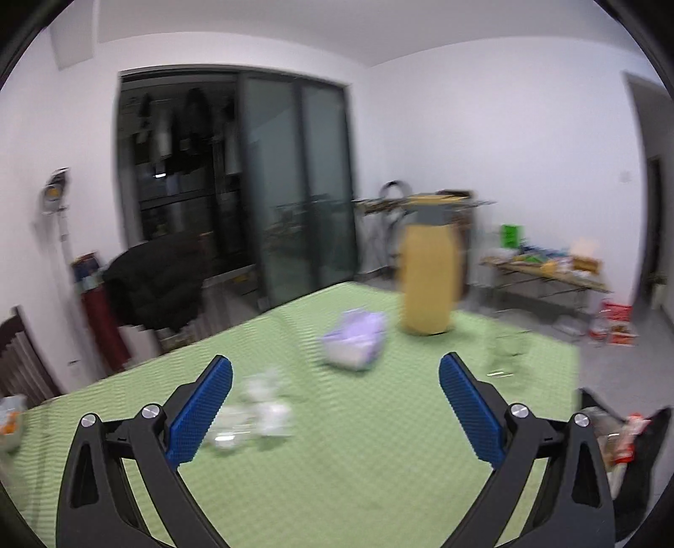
Depth comparison of the point at (301, 495) and the point at (170, 212): the farther is the point at (170, 212).
Depth comparison of the point at (394, 168) and the point at (527, 262): the farther is the point at (394, 168).
From the viewpoint of this photo, the point at (383, 188) is 2.8 m away.
A straight line from the point at (373, 112) to the point at (527, 262) would be 2.3 m long.
Along the camera's viewing axis, the point at (137, 130) is 1.9 m out.
